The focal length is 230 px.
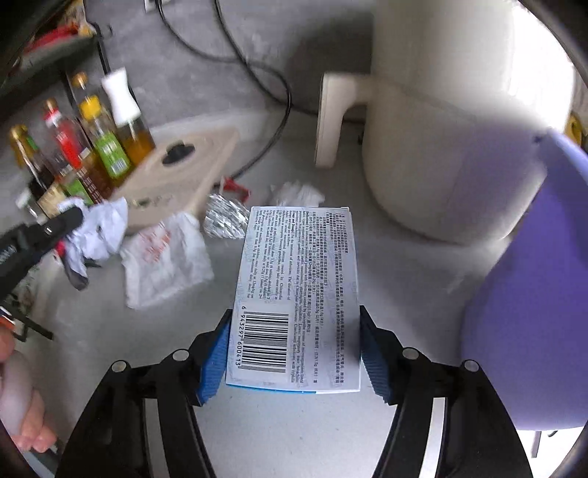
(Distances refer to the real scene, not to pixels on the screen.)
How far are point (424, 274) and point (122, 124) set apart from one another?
1.579 feet

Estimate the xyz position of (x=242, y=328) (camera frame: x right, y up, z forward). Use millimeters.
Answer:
(-25, -38, 105)

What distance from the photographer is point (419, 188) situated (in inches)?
6.61

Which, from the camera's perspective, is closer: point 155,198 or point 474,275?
point 474,275

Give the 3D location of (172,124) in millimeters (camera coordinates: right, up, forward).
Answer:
(-231, 243, 335)

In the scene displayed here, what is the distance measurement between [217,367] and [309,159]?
28.1 cm

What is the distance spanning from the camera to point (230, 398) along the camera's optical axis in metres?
0.13

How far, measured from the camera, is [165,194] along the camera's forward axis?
9.18 inches

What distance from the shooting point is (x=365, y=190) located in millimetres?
249

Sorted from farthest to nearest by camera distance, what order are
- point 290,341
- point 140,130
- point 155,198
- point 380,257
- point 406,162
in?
point 140,130
point 155,198
point 380,257
point 406,162
point 290,341

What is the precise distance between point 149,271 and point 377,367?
21.6 cm

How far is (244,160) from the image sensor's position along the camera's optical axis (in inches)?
12.01

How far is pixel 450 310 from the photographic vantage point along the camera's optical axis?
0.16 meters

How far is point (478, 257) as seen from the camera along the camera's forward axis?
0.602 feet

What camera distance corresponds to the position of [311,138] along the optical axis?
1.103 feet

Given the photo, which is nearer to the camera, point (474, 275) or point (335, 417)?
point (335, 417)

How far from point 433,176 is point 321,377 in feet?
0.54

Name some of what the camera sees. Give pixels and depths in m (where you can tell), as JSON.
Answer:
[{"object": "purple plastic bin", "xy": [533, 294]}, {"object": "flat white printed carton", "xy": [298, 294], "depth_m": 0.113}]
